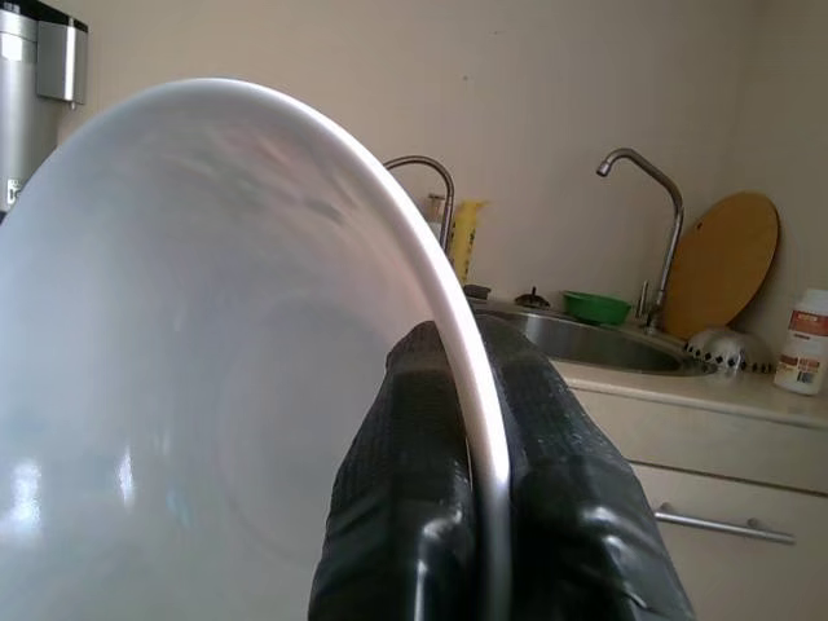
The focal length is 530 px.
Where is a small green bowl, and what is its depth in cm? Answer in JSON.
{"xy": [597, 307], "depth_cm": 100.5}
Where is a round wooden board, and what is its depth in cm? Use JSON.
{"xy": [726, 265], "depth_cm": 90.8}
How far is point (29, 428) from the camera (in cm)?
13.0
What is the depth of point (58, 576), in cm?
12.7
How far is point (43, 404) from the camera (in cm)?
13.1
